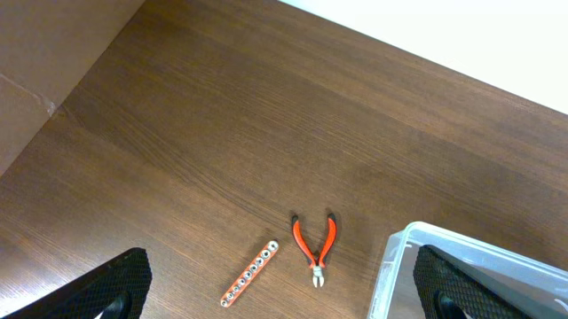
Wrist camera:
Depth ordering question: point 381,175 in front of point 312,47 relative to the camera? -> Yes.
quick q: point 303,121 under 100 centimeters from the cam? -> Yes.
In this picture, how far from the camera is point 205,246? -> 46.0 centimeters.
